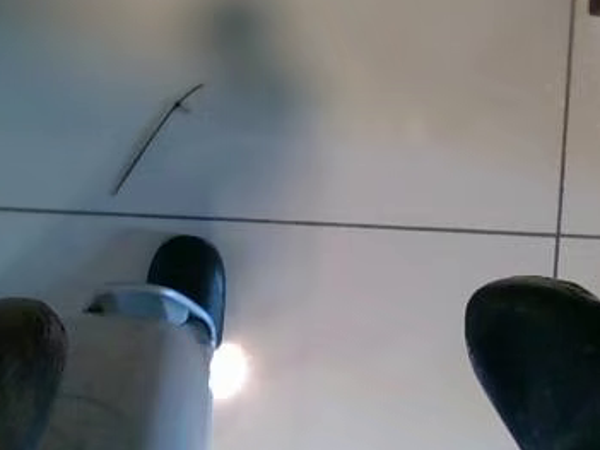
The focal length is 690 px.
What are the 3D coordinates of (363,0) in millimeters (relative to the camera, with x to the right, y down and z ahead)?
(54, -199, 635)

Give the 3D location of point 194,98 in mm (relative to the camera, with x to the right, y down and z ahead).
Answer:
(-96, -114, 620)

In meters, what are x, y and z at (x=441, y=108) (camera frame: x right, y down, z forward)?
(0.123, -0.103, 0.637)

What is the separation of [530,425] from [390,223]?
547 millimetres

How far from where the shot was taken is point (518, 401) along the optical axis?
9.2cm

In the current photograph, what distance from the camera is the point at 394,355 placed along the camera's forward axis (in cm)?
65.1

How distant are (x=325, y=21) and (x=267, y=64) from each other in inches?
2.53

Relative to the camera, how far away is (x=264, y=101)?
2.045 feet

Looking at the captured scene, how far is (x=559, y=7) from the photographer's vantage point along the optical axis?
65.3 cm

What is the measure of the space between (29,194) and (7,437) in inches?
22.63

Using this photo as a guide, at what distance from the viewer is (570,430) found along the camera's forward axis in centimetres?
8.0

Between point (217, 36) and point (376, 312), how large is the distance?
0.941 ft

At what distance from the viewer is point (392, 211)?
2.074 ft

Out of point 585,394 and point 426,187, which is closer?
point 585,394

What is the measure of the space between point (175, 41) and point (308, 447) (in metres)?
0.391

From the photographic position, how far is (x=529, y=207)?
0.645m

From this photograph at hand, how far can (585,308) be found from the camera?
3.44 inches

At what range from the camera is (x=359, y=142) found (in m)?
0.629

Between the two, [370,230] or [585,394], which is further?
[370,230]

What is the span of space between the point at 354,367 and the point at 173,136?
0.269 m
